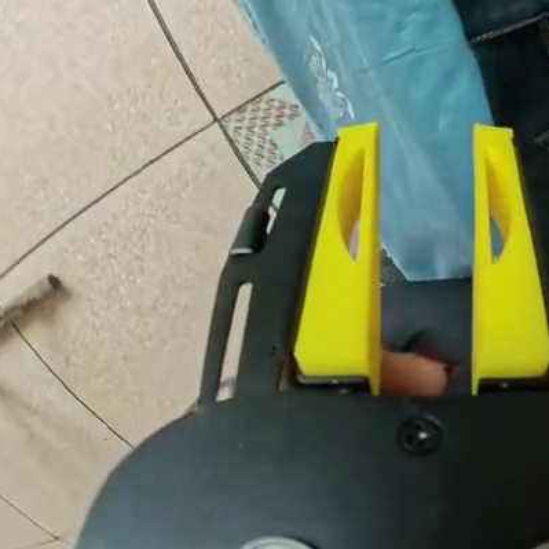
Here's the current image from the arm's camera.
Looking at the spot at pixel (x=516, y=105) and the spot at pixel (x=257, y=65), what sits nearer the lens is the spot at pixel (x=516, y=105).
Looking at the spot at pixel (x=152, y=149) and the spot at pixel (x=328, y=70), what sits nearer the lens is the spot at pixel (x=328, y=70).
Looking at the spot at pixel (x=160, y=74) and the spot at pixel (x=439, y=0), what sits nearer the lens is the spot at pixel (x=439, y=0).
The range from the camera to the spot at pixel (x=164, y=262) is ninety-four centimetres.
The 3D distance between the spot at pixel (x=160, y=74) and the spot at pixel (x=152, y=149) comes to seventeen centimetres.
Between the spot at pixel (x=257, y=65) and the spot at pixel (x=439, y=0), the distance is sixty-nine centimetres.
